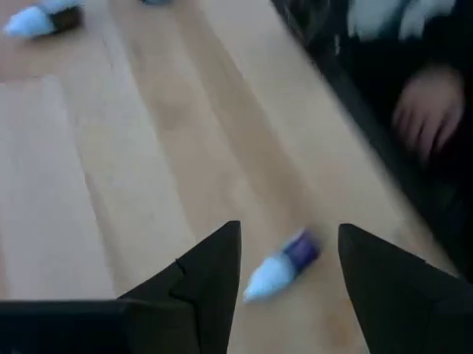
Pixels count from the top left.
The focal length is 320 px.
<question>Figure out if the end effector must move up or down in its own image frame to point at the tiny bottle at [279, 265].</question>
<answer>Down</answer>
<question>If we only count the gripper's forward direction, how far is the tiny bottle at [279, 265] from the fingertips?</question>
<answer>4.5 cm</answer>
